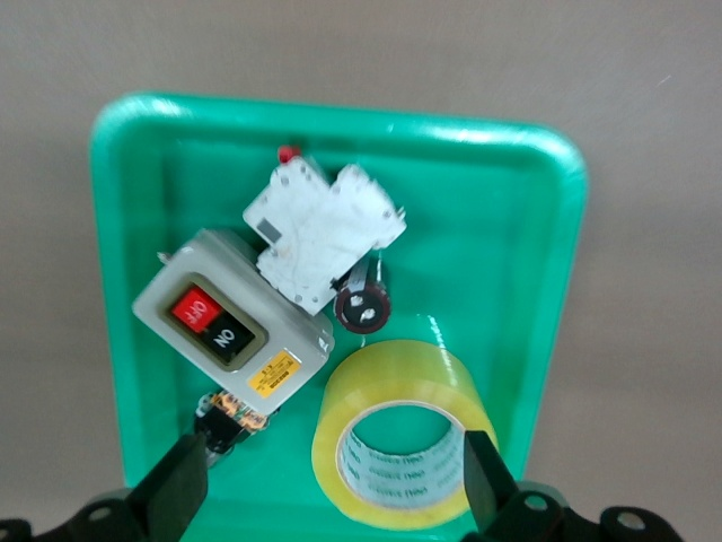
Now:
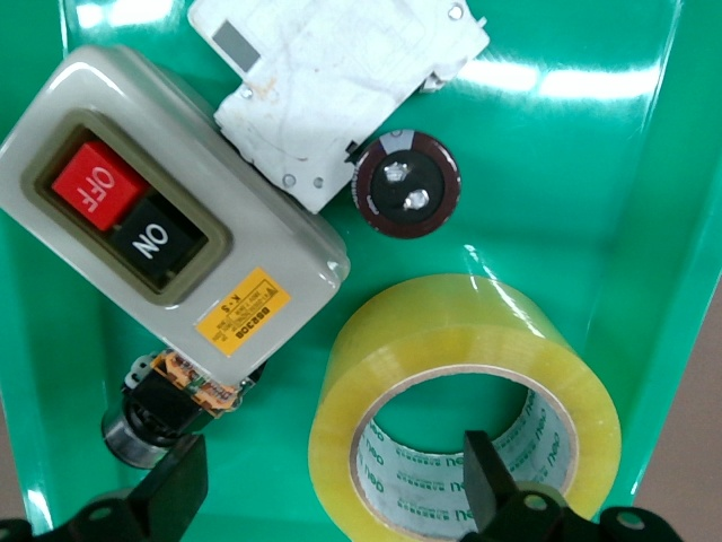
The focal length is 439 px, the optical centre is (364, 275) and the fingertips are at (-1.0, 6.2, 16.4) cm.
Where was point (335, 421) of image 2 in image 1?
[327, 435]
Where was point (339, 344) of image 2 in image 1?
[329, 386]
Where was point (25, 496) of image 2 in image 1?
[127, 483]
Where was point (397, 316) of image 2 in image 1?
[364, 371]
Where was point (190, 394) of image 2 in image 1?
[236, 420]
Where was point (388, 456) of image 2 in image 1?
[364, 457]
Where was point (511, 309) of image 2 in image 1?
[432, 366]
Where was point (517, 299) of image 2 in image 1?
[438, 358]
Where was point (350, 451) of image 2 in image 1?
[337, 454]
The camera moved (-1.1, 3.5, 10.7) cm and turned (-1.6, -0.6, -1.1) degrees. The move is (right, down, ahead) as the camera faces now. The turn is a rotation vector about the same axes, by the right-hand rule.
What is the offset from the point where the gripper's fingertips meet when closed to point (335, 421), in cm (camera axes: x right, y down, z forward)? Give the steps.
Match in image 1: (327, 435)
Lens distortion: small
Without the rotation = (327, 435) rotated by (1.6, 0.6, 1.1) degrees = (329, 420)
Parallax in x = 329 − 335 = -6 px, too small to triangulate
Depth ≈ 15.0 cm
Right of the camera = (x − centre x) × depth ÷ focal length = (335 − 364) × 15.0 ÷ 439 = -1.0 cm
Down from the camera = (y − centre y) × depth ÷ focal length = (421 − 275) × 15.0 ÷ 439 = 5.0 cm
From the fingertips = (right, down, depth) − fingertips = (-1.0, 5.0, 15.0) − (-1.0, 6.2, 16.4) = (0.0, -1.2, -1.4) cm
Would closing now pinch that exact spot? maybe
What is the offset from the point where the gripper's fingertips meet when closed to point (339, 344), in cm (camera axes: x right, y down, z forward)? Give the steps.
Match in image 1: (329, 386)
Lens distortion: small
Without the rotation = (329, 386) rotated by (1.6, 0.6, 1.1) degrees = (332, 372)
Parallax in y = 372 − 344 = 28 px
Pixels from centre = 372 − 275 = 97 px
Depth = (focal length × move down − pixels from centre × move ahead) ÷ parallax = (439 × 3.5 − 97 × 10.7) ÷ 28 = (1536.5 − 1037.9) ÷ 28 = 498.6 ÷ 28 = 17.8 cm
Right of the camera = (x − centre x) × depth ÷ focal length = (339 − 364) × 17.8 ÷ 439 = -1.0 cm
Down from the camera = (y − centre y) × depth ÷ focal length = (344 − 275) × 17.8 ÷ 439 = 2.8 cm
From the fingertips = (right, down, depth) − fingertips = (-1.0, 2.8, 17.8) − (-1.0, 6.2, 16.4) = (0.0, -3.4, 1.4) cm
Would closing now pinch that exact spot? no
